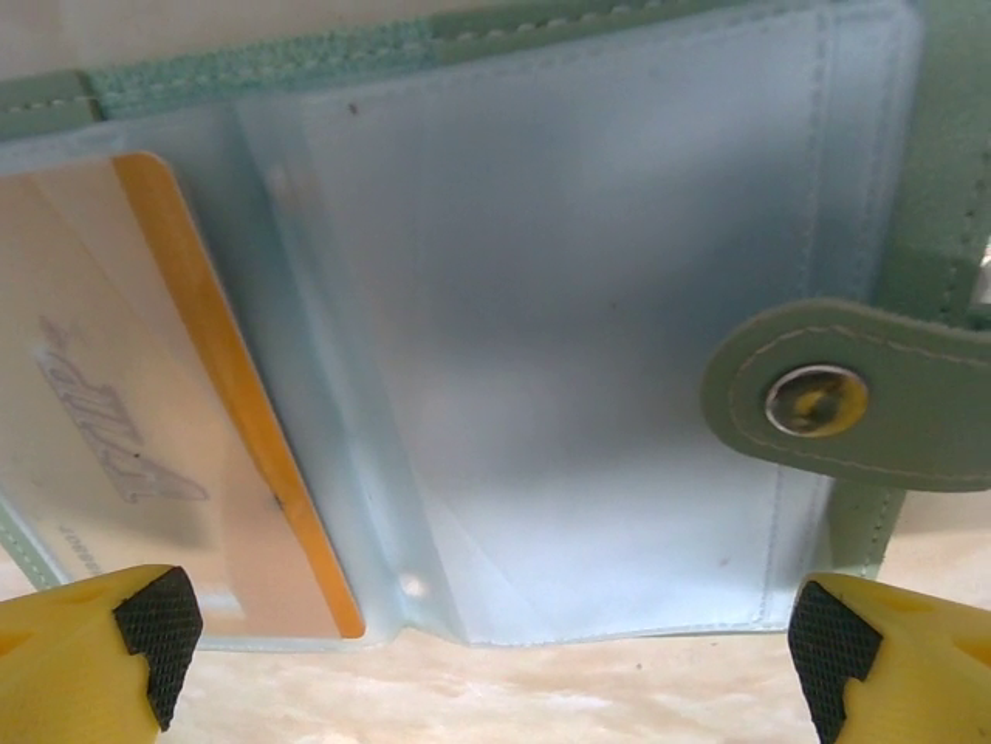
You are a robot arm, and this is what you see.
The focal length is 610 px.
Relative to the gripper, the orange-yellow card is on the left.
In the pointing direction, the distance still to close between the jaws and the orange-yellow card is 0.015 metres.
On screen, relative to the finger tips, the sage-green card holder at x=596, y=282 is higher.
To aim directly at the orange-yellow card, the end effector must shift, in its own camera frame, up.
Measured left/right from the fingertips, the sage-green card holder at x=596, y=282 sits 0.014 metres right.
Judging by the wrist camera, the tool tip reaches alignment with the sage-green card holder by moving up.
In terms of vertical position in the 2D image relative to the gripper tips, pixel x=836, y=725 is further down.
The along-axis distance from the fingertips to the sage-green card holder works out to 0.009 metres.
